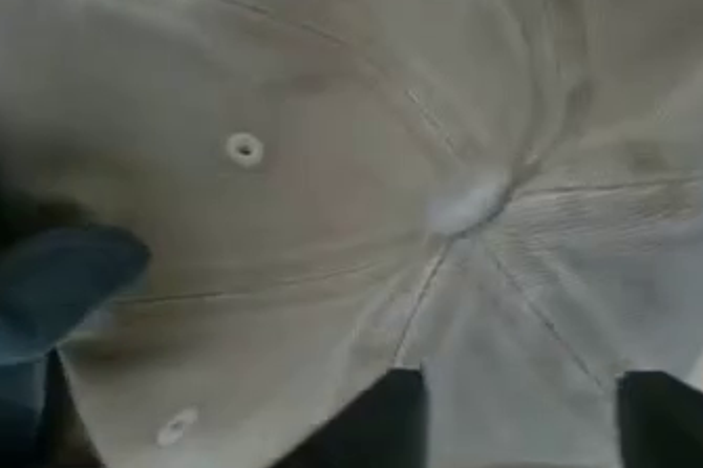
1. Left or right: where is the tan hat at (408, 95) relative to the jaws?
Hmm, left.
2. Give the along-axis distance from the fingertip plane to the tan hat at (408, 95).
It's 52 mm.
